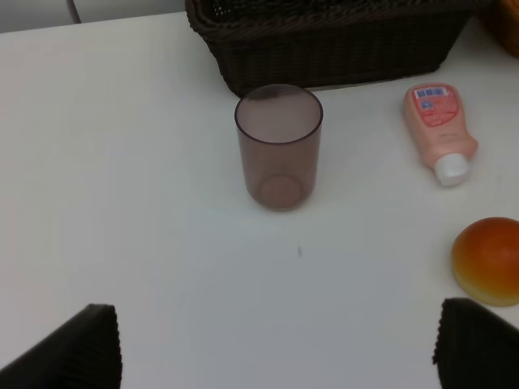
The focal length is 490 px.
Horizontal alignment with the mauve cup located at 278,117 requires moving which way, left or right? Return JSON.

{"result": "right"}

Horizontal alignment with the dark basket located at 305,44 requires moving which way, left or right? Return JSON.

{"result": "right"}

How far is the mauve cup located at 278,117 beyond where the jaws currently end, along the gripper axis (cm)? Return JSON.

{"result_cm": 30.1}

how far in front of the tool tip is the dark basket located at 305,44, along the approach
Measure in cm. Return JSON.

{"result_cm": 38.6}

